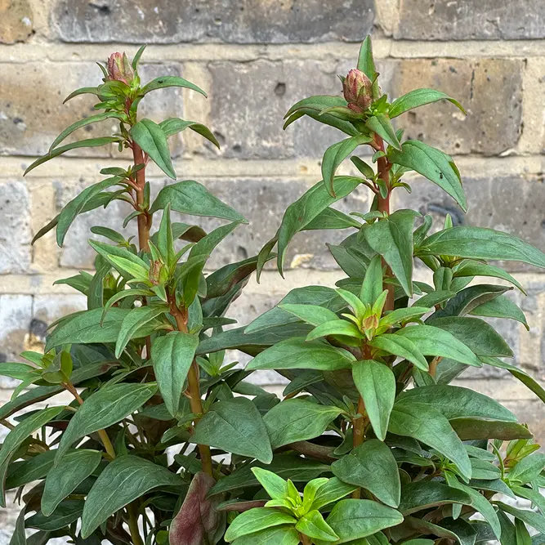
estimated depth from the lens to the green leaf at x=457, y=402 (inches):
19.6
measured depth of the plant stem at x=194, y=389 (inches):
21.0
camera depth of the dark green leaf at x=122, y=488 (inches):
20.5
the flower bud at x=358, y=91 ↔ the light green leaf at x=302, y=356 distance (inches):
4.9
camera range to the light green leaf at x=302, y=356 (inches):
19.0
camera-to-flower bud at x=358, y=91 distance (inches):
20.0
